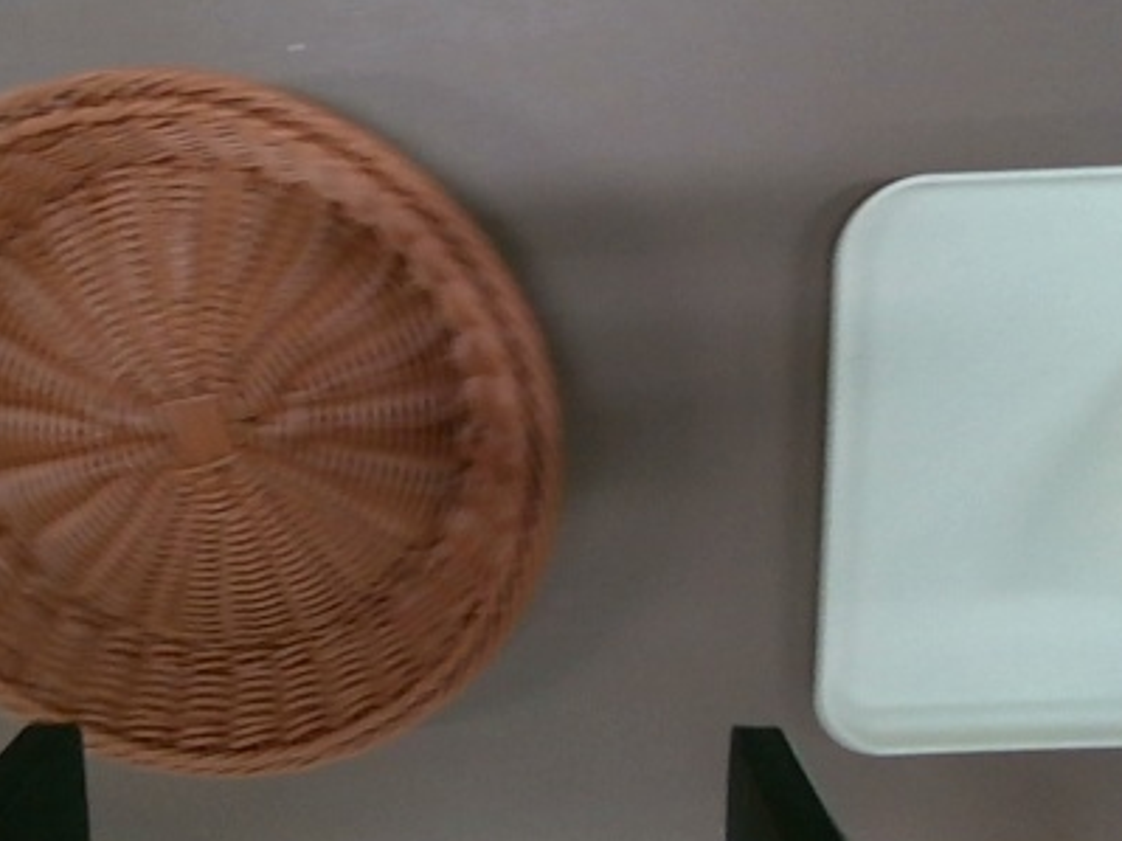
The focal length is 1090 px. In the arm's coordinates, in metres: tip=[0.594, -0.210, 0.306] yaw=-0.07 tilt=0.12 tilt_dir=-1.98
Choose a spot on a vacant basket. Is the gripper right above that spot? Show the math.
Vacant basket: pixel (187, 426)
Spot straight below the gripper: (487, 346)
Error right in the image ≈ -0.130 m
Error up in the image ≈ -0.046 m
Image right, in the arm's axes = (cos(yaw), sin(yaw)) = (cos(-0.07), sin(-0.07)) = (0.998, -0.070)
Image up, in the arm's axes = (-sin(yaw), cos(yaw)) = (0.070, 0.998)
Move = error right · image right + error up · image up = -0.130 · (0.998, -0.070) + (-0.046) · (0.070, 0.998) = (-0.133, -0.037) m
Target = tip + move = (0.594, -0.210) + (-0.133, -0.037) = (0.461, -0.247) m
Distance to move = √((-0.133)² + (-0.037)²) = 0.138 m
Lined up (within 0.02 m)? 0.138 ≥ 0.02, so no
